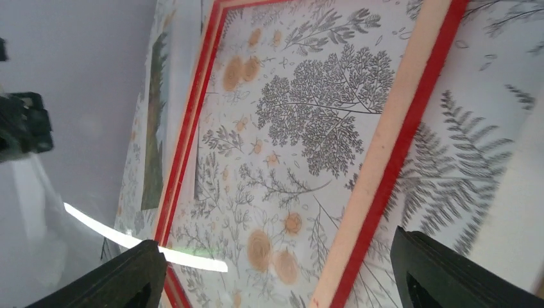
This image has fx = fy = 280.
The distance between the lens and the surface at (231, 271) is 31 centimeters.
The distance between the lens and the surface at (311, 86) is 25 centimeters.
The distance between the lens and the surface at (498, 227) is 13 centimeters.
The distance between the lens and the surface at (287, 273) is 24 centimeters.
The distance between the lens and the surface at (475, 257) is 14 centimeters.
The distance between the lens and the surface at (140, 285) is 8 centimeters.
